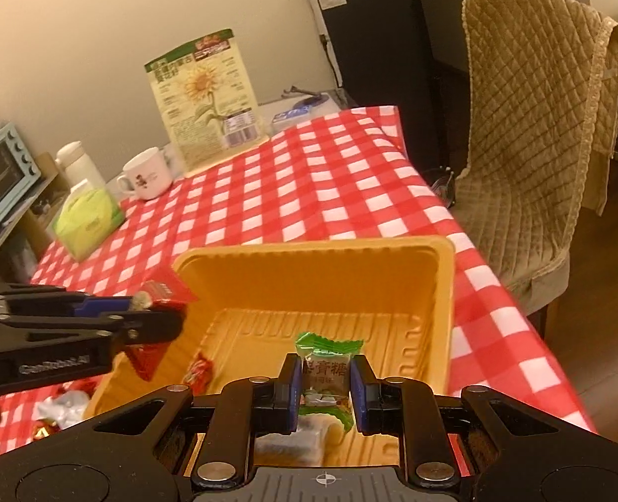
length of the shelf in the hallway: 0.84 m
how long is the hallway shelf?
0.84 m
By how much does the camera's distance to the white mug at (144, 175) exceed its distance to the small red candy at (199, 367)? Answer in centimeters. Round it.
36 cm
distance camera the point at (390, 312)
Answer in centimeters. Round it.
31 cm
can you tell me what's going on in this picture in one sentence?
a gripper is holding a green-wrapped candy over a yellow-orange tray on a checkered tablecloth, while another gripper on the left holds something in a red wrapper.
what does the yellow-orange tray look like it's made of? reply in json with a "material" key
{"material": "plastic"}
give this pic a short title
robot grippers sorting sweets
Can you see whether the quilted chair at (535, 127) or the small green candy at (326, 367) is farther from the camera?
the quilted chair
